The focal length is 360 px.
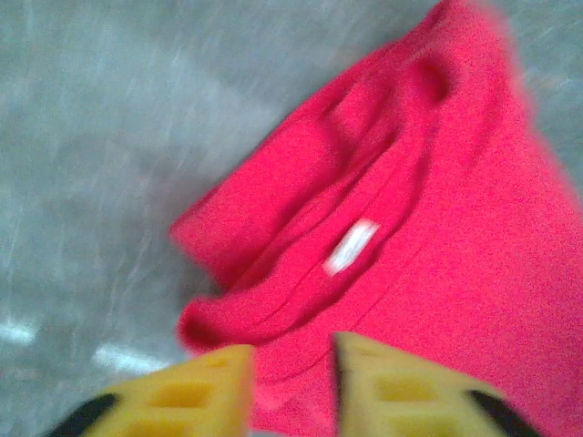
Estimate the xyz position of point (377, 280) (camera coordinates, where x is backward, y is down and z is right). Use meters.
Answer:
(-0.199, 0.034, 0.050)

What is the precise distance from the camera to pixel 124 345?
7.14 inches

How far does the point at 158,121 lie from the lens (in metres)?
0.17

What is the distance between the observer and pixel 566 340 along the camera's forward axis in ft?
0.90

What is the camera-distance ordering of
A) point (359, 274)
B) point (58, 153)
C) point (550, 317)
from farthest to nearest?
point (550, 317), point (359, 274), point (58, 153)

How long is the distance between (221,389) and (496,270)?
230 millimetres

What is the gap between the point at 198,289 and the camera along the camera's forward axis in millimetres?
188

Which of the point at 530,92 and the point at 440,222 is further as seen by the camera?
the point at 530,92

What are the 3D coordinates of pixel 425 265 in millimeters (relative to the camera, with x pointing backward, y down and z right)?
(-218, 28, 85)

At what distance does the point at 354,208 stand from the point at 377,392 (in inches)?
4.85

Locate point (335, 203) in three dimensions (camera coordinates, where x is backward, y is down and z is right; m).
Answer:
(-0.182, -0.008, 0.025)

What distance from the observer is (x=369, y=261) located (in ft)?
0.64

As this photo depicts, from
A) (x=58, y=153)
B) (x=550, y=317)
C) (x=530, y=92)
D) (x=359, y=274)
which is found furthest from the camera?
(x=550, y=317)

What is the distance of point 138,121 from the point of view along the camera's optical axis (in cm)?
16.8

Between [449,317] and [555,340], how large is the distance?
0.358 feet

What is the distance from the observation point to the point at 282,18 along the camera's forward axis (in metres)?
0.18

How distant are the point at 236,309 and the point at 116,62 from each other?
4.93 inches

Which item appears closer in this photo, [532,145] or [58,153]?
[58,153]

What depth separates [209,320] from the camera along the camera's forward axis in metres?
0.16

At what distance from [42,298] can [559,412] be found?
37.0 cm

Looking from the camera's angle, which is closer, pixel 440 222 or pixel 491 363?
pixel 440 222

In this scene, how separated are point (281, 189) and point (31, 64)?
0.12m

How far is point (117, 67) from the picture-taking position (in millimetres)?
162
